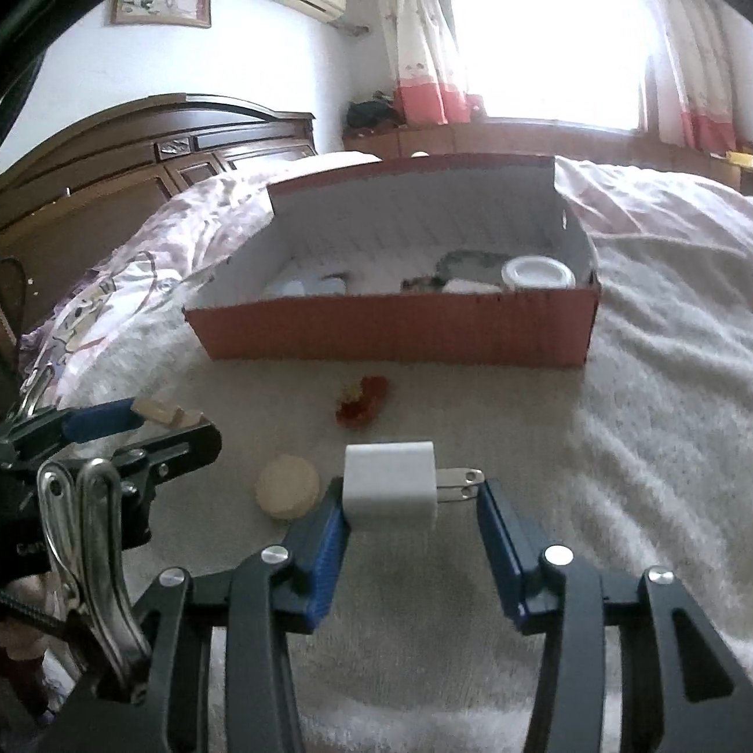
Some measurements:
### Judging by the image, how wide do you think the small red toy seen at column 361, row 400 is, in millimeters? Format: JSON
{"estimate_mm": 20}

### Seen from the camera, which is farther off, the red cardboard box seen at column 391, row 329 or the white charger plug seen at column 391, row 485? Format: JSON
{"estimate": "red cardboard box"}

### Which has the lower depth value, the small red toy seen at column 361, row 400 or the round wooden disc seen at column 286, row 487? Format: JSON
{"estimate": "round wooden disc"}

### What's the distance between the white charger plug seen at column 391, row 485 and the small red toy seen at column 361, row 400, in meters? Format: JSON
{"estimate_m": 0.083}

